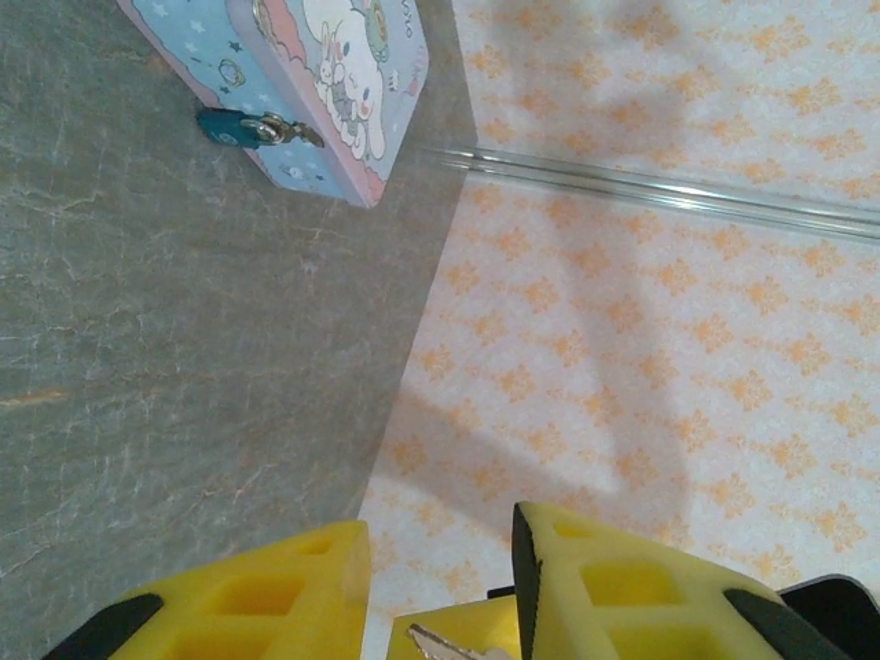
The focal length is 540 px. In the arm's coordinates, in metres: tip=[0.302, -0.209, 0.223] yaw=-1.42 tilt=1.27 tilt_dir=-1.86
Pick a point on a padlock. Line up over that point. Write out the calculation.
Padlock: pixel (241, 129)
Going straight down, the gripper lands: left of the picture
Error right in the picture ≈ 0.193 m
Error up in the picture ≈ -0.057 m
Picture right, in the arm's axes = (cos(yaw), sin(yaw)) = (cos(-1.42), sin(-1.42)) = (0.150, -0.989)
Picture up, in the arm's axes = (-sin(yaw), cos(yaw)) = (0.989, 0.150)
Move = error right × picture right + error up × picture up = 0.193 × (0.150, -0.989) + (-0.057) × (0.989, 0.150) = (-0.027, -0.199) m
Target = tip + move = (0.302, -0.209) + (-0.027, -0.199) = (0.275, -0.408) m
Length of the move = √((-0.027)² + (-0.199)²) = 0.201 m
Lined up already (within 0.02 m)? 0.201 ≥ 0.02, so no
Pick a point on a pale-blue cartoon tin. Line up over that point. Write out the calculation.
Pale-blue cartoon tin: pixel (344, 83)
Going straight down, the gripper lands: left of the picture
Error right in the picture ≈ 0.227 m
Error up in the picture ≈ -0.039 m
Picture right, in the arm's axes = (cos(yaw), sin(yaw)) = (cos(-1.42), sin(-1.42)) = (0.150, -0.989)
Picture up, in the arm's axes = (-sin(yaw), cos(yaw)) = (0.989, 0.150)
Move = error right × picture right + error up × picture up = 0.227 × (0.150, -0.989) + (-0.039) × (0.989, 0.150) = (-0.005, -0.230) m
Target = tip + move = (0.302, -0.209) + (-0.005, -0.230) = (0.297, -0.439) m
Length of the move = √((-0.005)² + (-0.230)²) = 0.230 m
Lined up already (within 0.02 m)? 0.230 ≥ 0.02, so no
